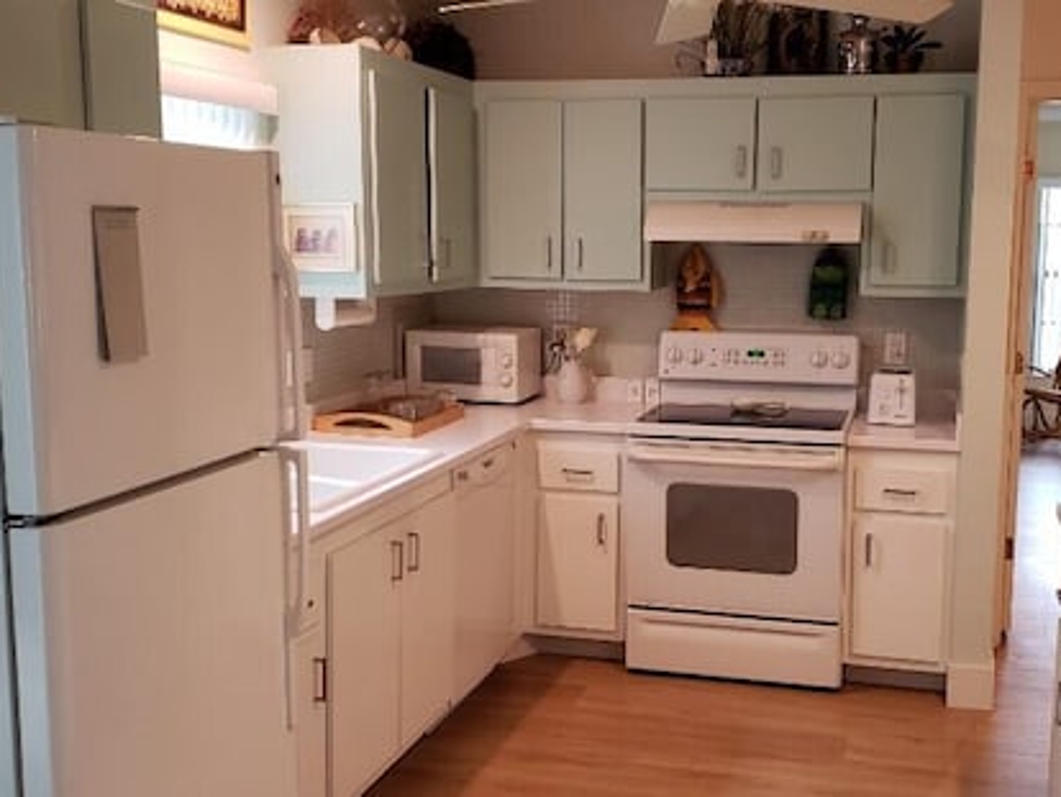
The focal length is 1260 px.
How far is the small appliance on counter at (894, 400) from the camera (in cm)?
425.4
